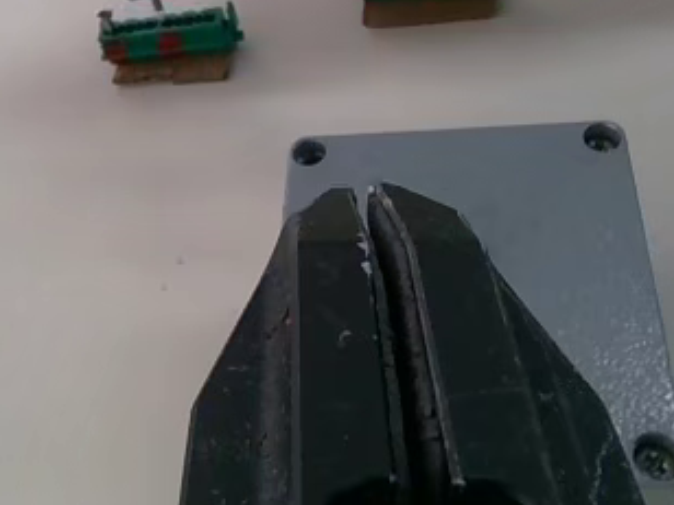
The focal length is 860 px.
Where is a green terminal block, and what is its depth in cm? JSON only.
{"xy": [173, 47], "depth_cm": 28.9}
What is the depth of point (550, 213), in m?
0.167
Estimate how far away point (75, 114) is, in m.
0.300
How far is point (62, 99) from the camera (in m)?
0.306
